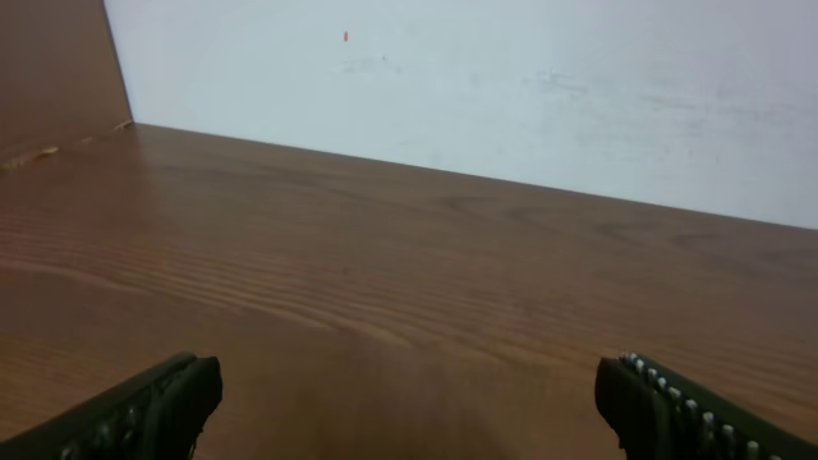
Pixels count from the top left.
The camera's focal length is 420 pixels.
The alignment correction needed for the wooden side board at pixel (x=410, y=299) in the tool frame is 1 millimetre left and 144 millimetres down.
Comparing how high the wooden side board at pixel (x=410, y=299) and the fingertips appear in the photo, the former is higher.
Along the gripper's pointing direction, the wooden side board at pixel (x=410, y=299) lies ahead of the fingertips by 232 millimetres.
